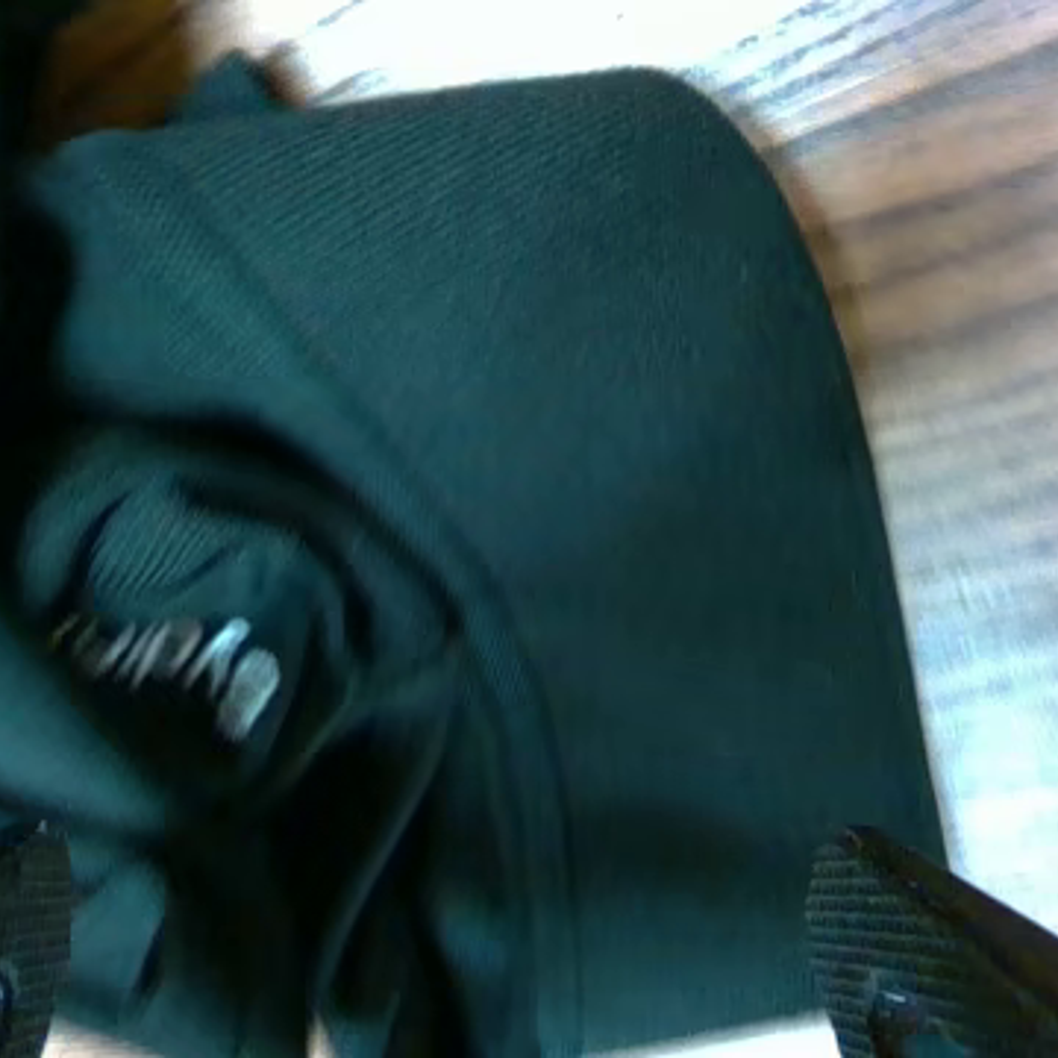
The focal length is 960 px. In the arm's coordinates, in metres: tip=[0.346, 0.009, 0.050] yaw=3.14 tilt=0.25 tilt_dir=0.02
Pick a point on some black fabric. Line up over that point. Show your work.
Black fabric: at (360, 383)
Going straight down, the gripper lands at: (525, 626)
Gap right in the picture ≈ -0.024 m
Gap up in the picture ≈ 0.035 m
Picture right, in the arm's axes = (cos(yaw), sin(yaw)) = (cos(3.14), sin(3.14)) = (-1.000, 0.002)
Picture up, in the arm's axes = (-sin(yaw), cos(yaw)) = (-0.002, -1.000)
Move = gap right × picture right + gap up × picture up = -0.024 × (-1.000, 0.002) + 0.035 × (-0.002, -1.000) = (0.024, -0.035) m
Target = tip + move = (0.346, 0.009) + (0.024, -0.035) = (0.370, -0.026) m
Distance to move = √(0.024² + (-0.035)²) = 0.042 m
Lined up already (within 0.02 m)? 0.042 ≥ 0.02, so no
